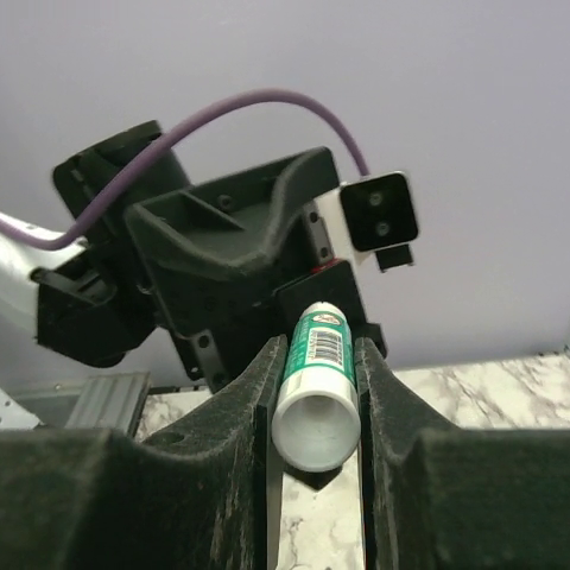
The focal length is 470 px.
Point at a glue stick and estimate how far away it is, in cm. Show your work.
Pixel: (316, 420)
Edge pixels: (280, 387), (355, 387)
Size in the image = 355 - 280 = 75 px
Real size ≈ 1.7 cm
Depth = focal length · real size / size in the image = 470 · 1.7 / 75 = 10.7 cm
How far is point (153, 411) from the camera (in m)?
0.693
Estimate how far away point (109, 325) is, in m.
0.294
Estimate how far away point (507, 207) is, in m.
0.725
